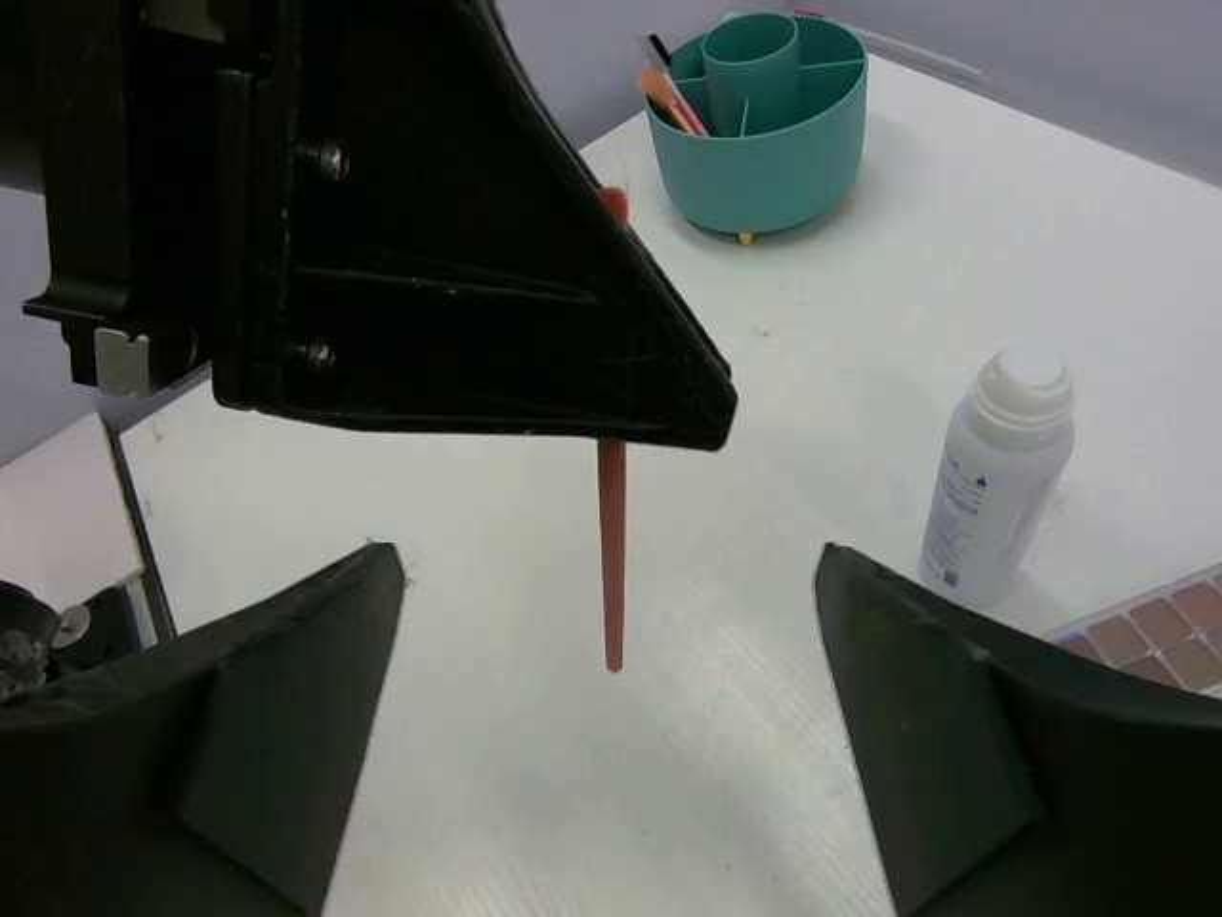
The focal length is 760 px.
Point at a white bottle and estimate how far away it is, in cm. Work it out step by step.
Location: (1007, 449)
Opposite edges: (944, 452), (1047, 498)
Size in pixels = √((1047 - 944)² + (498 - 452)²) = 113 px
Actual size ≈ 4.3 cm
Depth = focal length · actual size / size in pixels = 760 · 4.3 / 113 = 28.9 cm
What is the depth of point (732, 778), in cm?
34.4
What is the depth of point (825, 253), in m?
0.523
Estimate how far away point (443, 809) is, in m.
0.366
